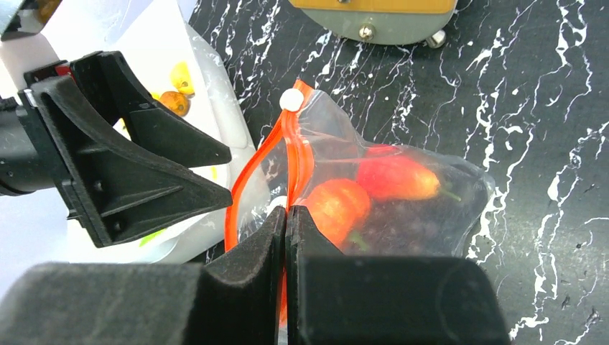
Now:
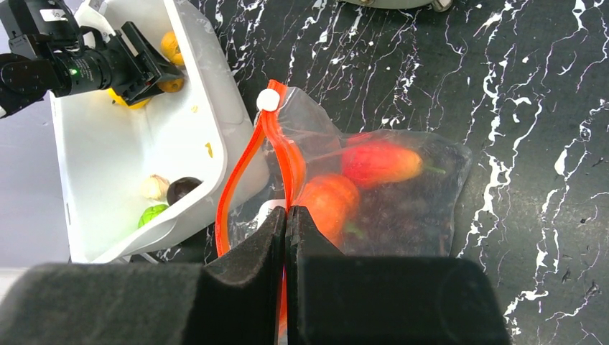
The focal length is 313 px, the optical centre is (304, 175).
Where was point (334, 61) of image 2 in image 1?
[335, 91]
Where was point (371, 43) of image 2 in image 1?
[371, 75]
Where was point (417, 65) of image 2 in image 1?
[414, 95]
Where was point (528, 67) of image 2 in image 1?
[518, 98]
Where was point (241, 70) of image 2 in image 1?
[247, 98]
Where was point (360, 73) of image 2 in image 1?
[360, 103]
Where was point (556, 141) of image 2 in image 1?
[548, 168]
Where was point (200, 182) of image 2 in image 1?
hidden
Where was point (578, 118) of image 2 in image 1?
[568, 146]
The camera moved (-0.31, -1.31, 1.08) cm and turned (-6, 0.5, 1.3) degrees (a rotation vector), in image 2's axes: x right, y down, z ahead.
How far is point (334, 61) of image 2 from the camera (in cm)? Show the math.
In image 1: (335, 91)
Lens distortion: small
With the camera's turn undone = (335, 91) rotated by (6, -0.5, -1.3) degrees = (331, 54)
Parallax in y = 54 - 61 = -7 px, too small to triangulate
Estimated depth: about 46.1 cm
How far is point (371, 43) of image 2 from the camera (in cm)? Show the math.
In image 1: (371, 75)
Lens distortion: small
With the camera's turn undone = (371, 75) rotated by (6, -0.5, -1.3) degrees = (368, 36)
Parallax in y = 36 - 43 = -7 px, too small to triangulate
Estimated depth: about 43.6 cm
